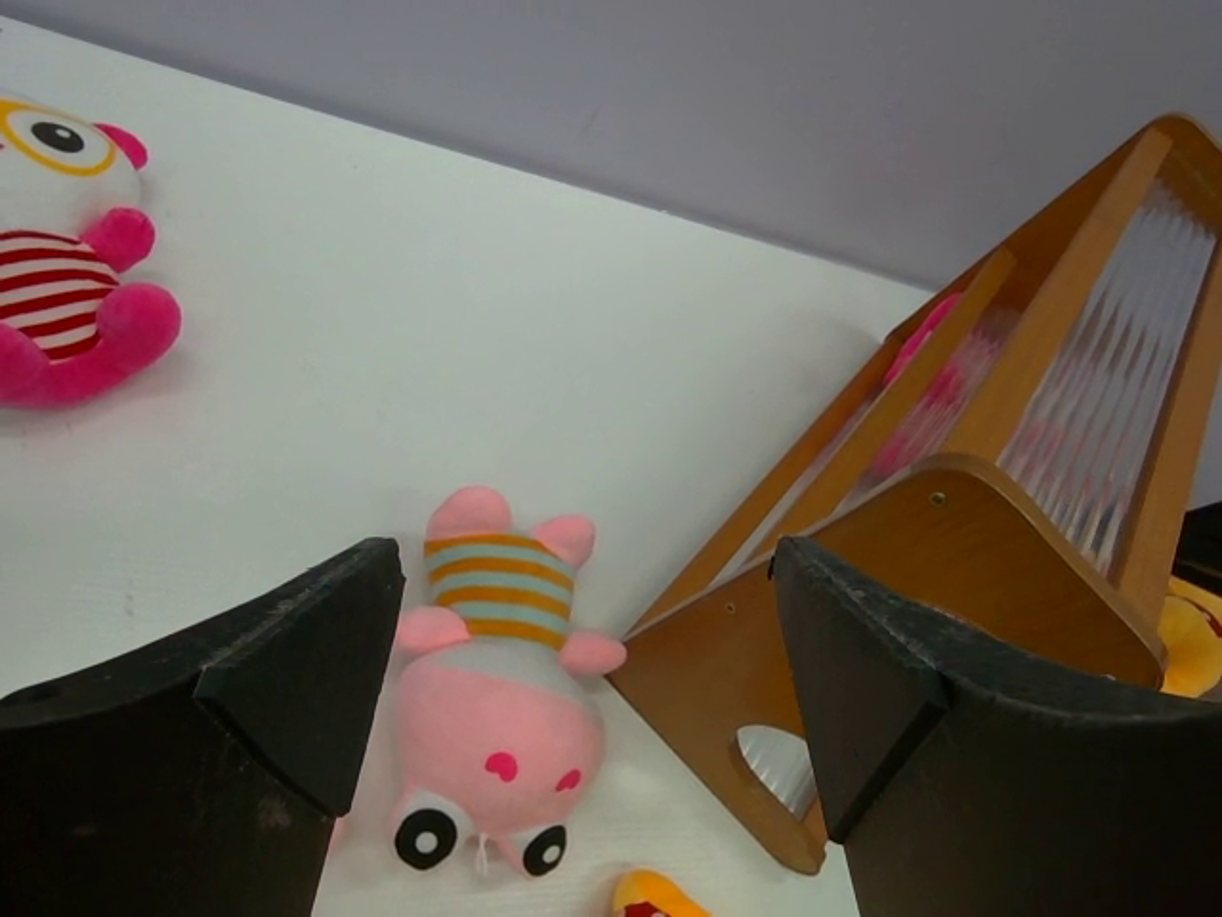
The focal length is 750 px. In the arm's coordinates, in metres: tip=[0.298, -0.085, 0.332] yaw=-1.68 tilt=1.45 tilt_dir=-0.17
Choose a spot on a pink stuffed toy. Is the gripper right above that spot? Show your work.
Pink stuffed toy: pixel (79, 329)
Where the gripper would land: (359, 782)
Error right in the image: about -0.185 m
Error up in the image: about 0.202 m
Image right, in the arm's axes = (cos(yaw), sin(yaw)) = (cos(-1.68), sin(-1.68)) = (-0.109, -0.994)
Image up, in the arm's axes = (-sin(yaw), cos(yaw)) = (0.994, -0.109)
Move = error right * image right + error up * image up = -0.185 * (-0.109, -0.994) + 0.202 * (0.994, -0.109) = (0.221, 0.162) m
Goal = tip + move = (0.298, -0.085) + (0.221, 0.162) = (0.519, 0.077) m
Distance to move = sqrt(0.221^2 + 0.162^2) = 0.274 m
Lined up (within 0.02 m)? 0.274 >= 0.02, so no
